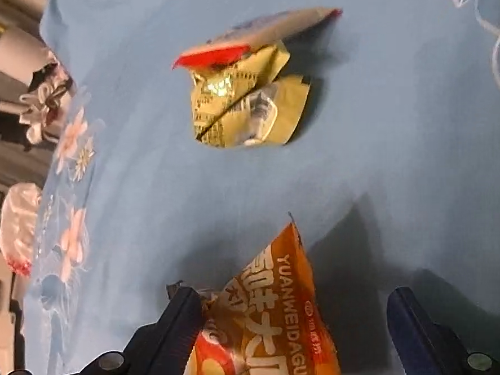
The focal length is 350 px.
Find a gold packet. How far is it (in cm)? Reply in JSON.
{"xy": [240, 102], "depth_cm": 16.9}
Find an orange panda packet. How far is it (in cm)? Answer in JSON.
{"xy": [262, 347], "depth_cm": 10.7}
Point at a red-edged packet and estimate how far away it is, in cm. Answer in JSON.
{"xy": [256, 33], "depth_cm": 16.7}
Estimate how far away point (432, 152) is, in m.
0.138
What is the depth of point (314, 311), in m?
0.109
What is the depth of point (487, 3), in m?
0.137
